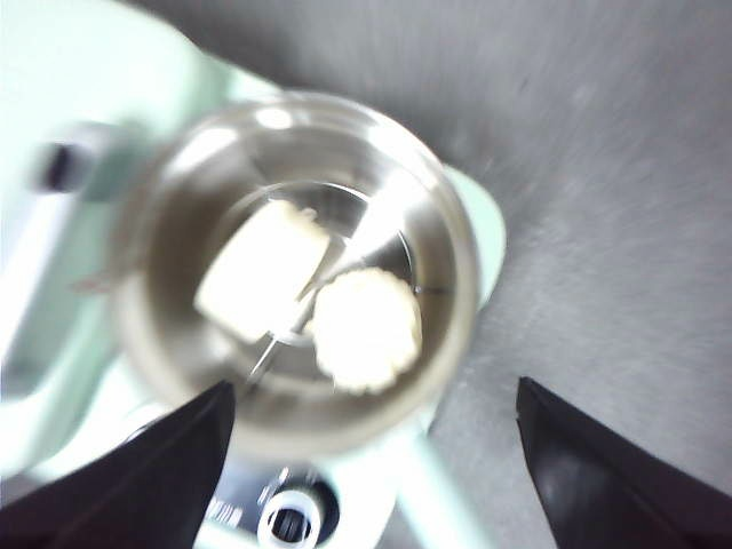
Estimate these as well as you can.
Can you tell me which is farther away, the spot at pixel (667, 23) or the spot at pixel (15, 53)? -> spot at pixel (667, 23)
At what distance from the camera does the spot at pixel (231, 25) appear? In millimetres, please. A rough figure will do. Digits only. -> 344
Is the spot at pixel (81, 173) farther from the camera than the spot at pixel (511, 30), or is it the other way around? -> spot at pixel (511, 30)
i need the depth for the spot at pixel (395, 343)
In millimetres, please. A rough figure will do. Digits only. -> 229
